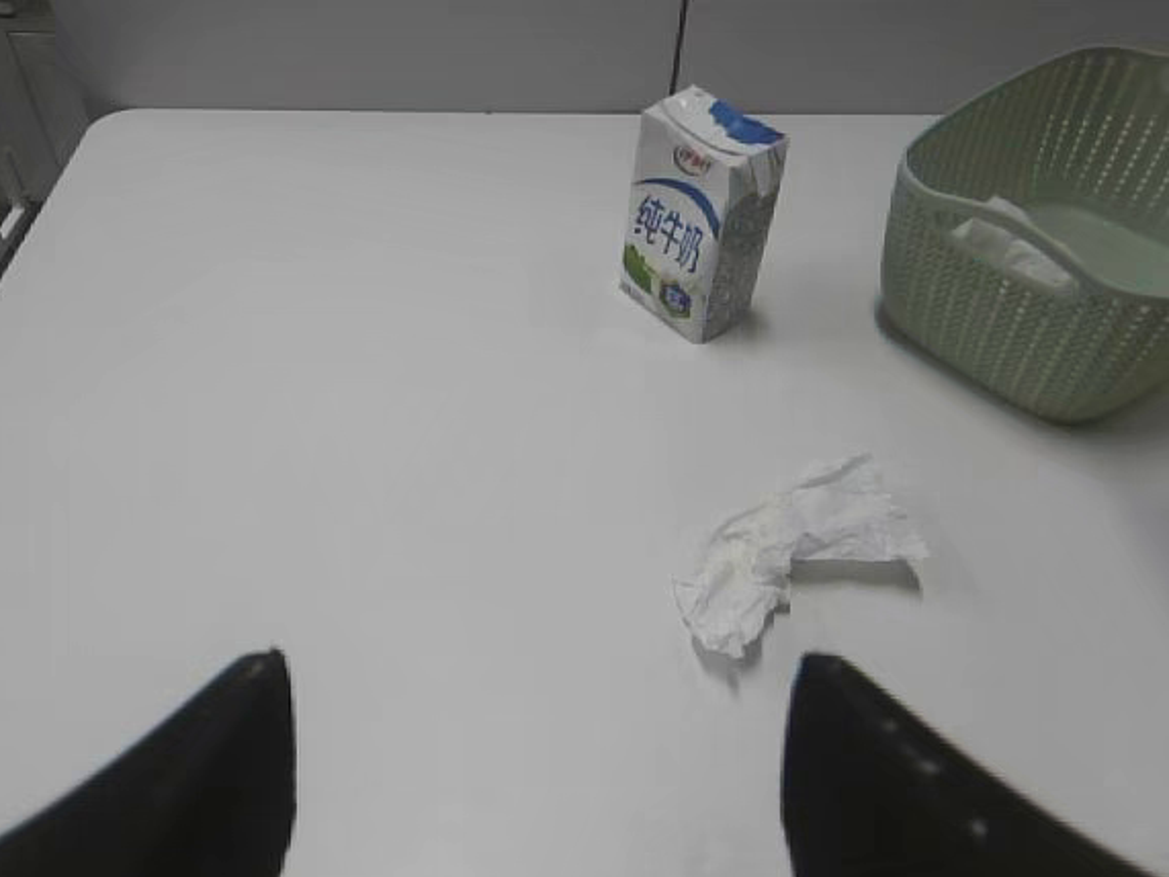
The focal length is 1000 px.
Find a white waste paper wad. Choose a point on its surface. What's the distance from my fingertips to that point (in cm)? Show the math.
Where the fingertips would meet: at (539, 734), depth ≈ 12.0 cm
White waste paper wad: at (838, 513), depth ≈ 43.0 cm
Ahead = object depth - fingertip depth = 43.0 - 12.0 = 31.0 cm
Right of the fingertips ≈ 13.3 cm
Down from the fingertips ≈ -1.1 cm
Straight-line distance = √(ahead² + right² + down²) = √(31.0² + 13.3² + (-1.1)²) = 33.8 cm
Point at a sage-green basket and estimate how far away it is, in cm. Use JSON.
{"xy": [1067, 142], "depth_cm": 57.5}
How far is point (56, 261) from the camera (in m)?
0.582
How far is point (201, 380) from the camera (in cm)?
51.5
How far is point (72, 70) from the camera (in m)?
0.684
